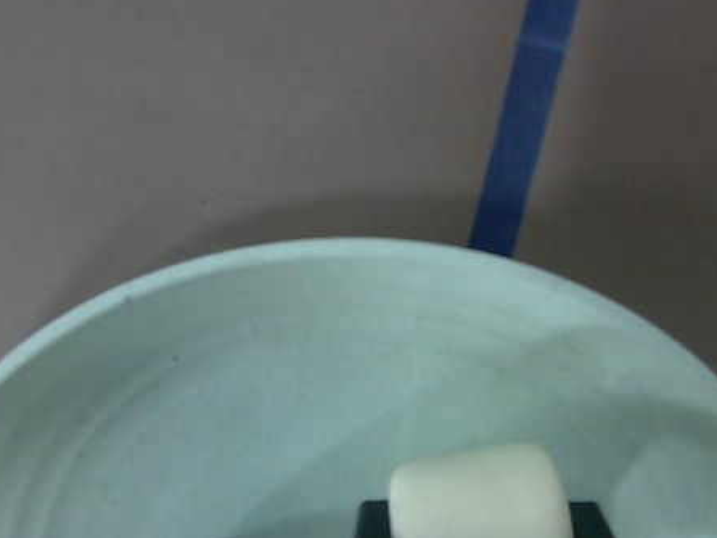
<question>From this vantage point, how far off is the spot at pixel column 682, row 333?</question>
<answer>It's roughly 159 millimeters from the lens.</answer>
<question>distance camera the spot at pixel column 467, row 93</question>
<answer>Its depth is about 147 millimeters.</answer>
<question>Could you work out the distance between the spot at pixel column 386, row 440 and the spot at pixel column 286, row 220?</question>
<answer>That's roughly 54 millimeters.</answer>
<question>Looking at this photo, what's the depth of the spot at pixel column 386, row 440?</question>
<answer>That's 167 millimeters.</answer>
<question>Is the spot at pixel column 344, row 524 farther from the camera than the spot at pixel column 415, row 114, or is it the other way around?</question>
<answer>The spot at pixel column 344, row 524 lies farther out.</answer>
